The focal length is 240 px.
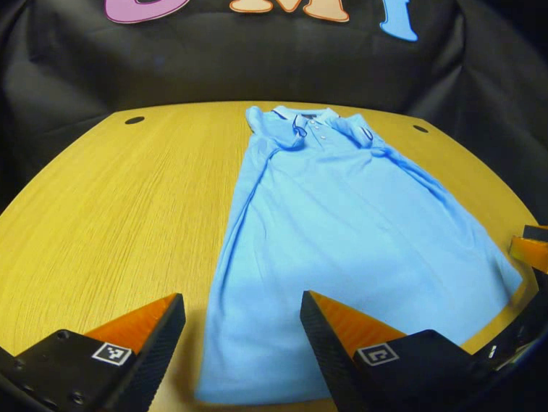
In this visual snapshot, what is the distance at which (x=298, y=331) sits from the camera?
0.517 ft

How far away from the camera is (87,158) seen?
32.2 centimetres

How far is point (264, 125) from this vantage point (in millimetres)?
425

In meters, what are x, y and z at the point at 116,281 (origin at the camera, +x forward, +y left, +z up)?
(0.167, 0.143, -0.080)

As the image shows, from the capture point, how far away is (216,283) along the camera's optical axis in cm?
18.2

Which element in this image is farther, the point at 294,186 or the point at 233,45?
the point at 233,45

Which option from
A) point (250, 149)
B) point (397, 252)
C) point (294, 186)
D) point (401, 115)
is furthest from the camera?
point (401, 115)

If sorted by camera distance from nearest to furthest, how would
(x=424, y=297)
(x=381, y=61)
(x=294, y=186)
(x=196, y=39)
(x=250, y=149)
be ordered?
(x=424, y=297), (x=294, y=186), (x=250, y=149), (x=196, y=39), (x=381, y=61)

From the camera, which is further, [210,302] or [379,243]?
[379,243]

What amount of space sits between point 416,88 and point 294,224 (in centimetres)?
76.5

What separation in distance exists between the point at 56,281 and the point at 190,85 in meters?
0.60

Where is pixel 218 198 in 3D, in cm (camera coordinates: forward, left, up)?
(26.6, 6.5, 1.0)

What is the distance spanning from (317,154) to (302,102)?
0.36 m

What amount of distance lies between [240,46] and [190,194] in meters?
0.50

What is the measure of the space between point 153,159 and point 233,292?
271mm

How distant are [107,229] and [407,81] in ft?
2.92

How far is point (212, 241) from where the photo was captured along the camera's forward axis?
21.8 cm

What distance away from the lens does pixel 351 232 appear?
0.787ft

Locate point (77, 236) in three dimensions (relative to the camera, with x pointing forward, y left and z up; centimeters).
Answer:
(19.3, 22.3, -4.2)

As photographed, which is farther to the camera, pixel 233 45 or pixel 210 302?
pixel 233 45

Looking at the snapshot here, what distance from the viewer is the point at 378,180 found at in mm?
321

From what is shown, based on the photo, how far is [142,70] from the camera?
45.3cm

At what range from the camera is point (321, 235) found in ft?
0.77
